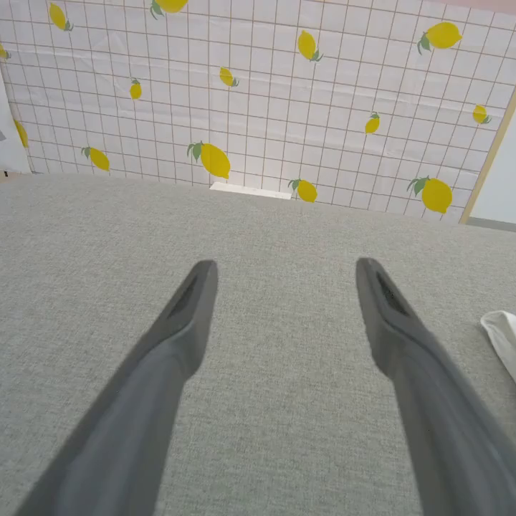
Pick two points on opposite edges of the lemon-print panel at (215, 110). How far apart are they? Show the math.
Actual size ≈ 122.3 cm
Endpoints: (11, 110), (509, 110)
Apparent size = 509 − 11 = 498 px
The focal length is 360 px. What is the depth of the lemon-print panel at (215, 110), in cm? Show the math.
Depth = focal length × actual size / apparent size = 360 × 122.3 / 498 = 88.4 cm
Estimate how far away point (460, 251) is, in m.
0.358
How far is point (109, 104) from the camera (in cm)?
88.4
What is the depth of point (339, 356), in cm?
23.2
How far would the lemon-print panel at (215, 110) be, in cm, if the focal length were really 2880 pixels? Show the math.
Depth = focal length × actual size / apparent size = 2880 × 122.3 / 498 = 707.3 cm
